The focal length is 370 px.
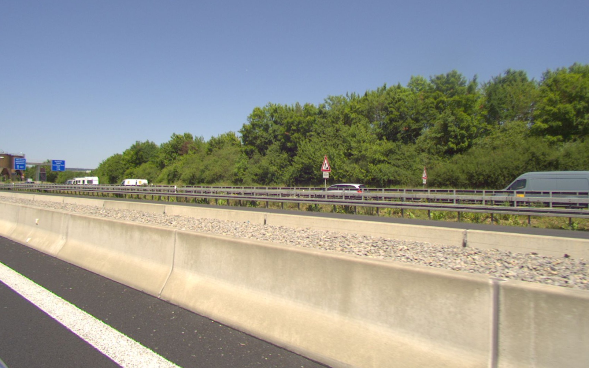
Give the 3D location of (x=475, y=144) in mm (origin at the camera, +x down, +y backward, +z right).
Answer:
(-3931, -38465, 18417)

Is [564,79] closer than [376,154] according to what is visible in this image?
Yes

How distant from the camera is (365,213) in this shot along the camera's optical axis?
2033cm

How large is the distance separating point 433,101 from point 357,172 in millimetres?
12761

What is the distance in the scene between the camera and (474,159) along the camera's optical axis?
1435 inches

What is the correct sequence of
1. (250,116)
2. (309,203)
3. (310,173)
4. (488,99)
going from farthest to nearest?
(250,116)
(310,173)
(488,99)
(309,203)

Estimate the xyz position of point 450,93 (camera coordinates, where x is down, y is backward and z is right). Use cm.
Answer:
(-1061, -4466, 1860)

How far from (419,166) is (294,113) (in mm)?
23404

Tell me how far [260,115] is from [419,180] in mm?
31344

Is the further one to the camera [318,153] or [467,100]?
[318,153]

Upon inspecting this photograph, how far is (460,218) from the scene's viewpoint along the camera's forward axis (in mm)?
17283

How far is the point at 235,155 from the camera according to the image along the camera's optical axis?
6593 cm

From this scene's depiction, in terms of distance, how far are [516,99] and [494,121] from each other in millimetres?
5017

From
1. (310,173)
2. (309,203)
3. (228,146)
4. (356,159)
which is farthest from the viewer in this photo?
(228,146)

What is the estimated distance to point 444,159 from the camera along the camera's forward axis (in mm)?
39856

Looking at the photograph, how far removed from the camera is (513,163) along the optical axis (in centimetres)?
3402

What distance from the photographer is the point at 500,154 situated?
114 feet

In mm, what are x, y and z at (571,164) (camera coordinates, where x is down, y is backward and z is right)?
(-1602, -31030, 22388)

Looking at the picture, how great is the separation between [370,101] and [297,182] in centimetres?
1423

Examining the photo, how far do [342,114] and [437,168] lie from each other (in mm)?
17283

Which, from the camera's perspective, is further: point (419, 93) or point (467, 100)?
point (419, 93)

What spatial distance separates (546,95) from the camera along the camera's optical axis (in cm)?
3590

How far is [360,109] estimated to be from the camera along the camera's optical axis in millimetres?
49095
